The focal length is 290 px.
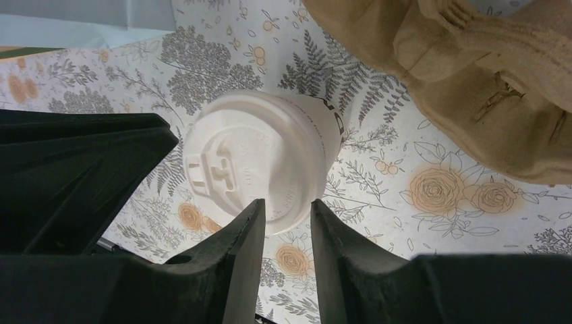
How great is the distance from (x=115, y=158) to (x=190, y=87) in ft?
0.659

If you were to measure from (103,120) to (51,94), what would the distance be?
15.63 inches

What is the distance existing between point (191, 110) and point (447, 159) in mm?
257

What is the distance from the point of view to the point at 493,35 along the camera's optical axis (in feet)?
0.405

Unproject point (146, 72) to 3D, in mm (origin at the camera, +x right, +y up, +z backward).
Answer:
(-164, 107, -334)

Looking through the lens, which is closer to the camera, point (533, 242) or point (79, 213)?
point (79, 213)

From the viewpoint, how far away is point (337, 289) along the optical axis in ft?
0.212

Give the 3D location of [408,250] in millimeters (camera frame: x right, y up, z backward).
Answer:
(111, -79, -268)

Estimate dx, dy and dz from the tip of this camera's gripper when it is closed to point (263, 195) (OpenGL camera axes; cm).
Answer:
(-1.4, 0.1, -1.6)

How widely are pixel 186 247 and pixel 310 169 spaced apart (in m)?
0.318

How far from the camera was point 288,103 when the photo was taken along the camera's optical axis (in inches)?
6.20

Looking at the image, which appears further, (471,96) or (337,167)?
(337,167)

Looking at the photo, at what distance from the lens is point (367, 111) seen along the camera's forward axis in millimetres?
244

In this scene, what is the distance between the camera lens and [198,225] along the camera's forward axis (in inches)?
14.92

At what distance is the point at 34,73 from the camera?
426 mm

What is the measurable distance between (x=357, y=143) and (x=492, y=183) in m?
0.107

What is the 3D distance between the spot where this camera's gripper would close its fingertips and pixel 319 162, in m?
0.027

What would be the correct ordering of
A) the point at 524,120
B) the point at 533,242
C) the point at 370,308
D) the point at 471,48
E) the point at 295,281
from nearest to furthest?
the point at 370,308 → the point at 471,48 → the point at 524,120 → the point at 533,242 → the point at 295,281

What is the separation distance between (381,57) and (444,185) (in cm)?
11.5

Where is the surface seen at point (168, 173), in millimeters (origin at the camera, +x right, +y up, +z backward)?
(-153, -11, -372)

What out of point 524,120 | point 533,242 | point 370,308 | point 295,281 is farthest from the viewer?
point 295,281

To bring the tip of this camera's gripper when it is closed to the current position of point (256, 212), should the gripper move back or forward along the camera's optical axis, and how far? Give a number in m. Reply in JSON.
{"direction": "back", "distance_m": 0.032}

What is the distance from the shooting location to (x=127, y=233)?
18.00 inches

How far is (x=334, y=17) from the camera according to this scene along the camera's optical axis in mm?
213

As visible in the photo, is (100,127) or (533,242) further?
(533,242)

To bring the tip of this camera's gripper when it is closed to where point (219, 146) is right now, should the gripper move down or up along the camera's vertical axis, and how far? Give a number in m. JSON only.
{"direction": "up", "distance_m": 0.029}

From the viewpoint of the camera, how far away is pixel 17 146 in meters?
0.110
